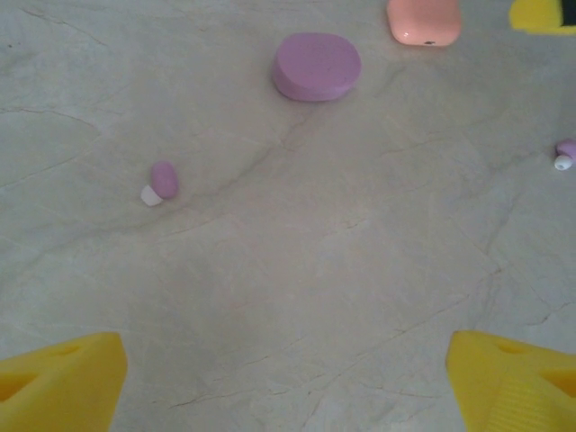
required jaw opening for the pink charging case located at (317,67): 6 cm
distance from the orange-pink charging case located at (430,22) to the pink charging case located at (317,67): 11 cm
